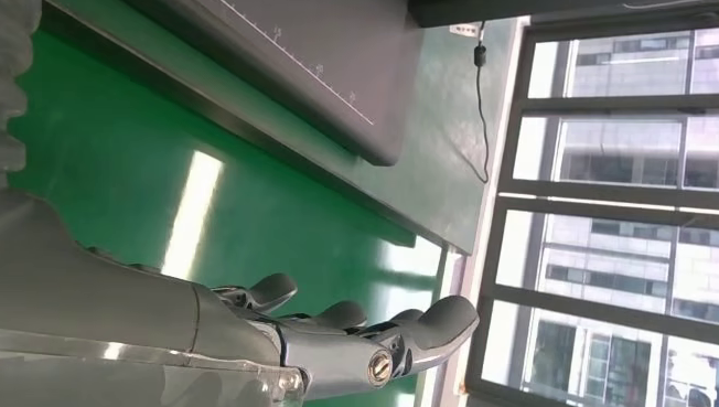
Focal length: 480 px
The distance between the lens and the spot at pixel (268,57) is 12 inches.
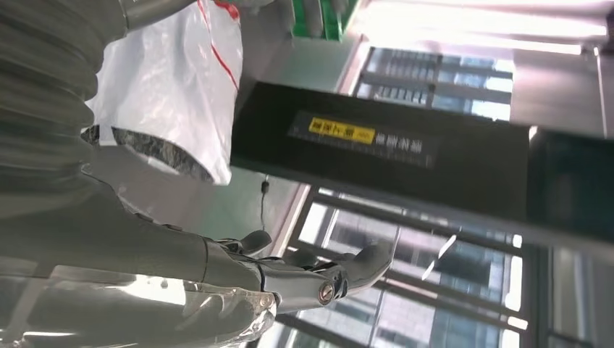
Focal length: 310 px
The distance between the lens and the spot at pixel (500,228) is 13 inches.
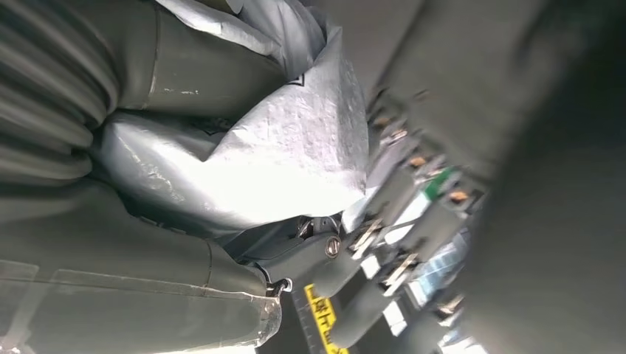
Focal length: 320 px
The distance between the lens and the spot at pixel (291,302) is 12 inches.
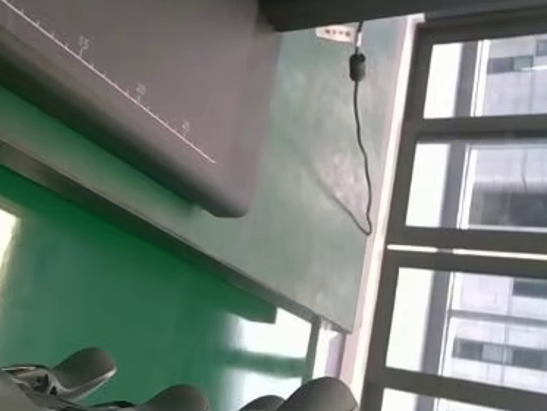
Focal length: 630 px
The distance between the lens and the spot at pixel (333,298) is 27 inches.
